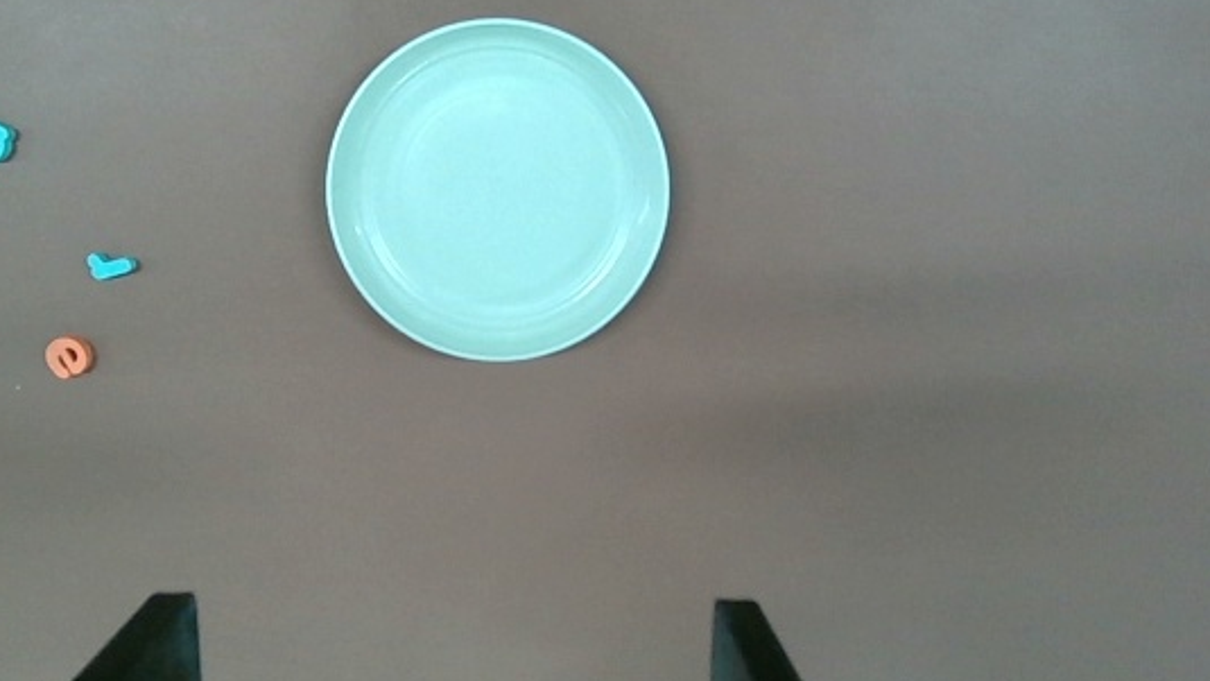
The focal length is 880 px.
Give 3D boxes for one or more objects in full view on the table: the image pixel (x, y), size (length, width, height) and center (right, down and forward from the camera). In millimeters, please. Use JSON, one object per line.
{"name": "light turquoise plate", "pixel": [498, 188], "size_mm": [195, 194, 18], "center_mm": [-63, -86, 515]}

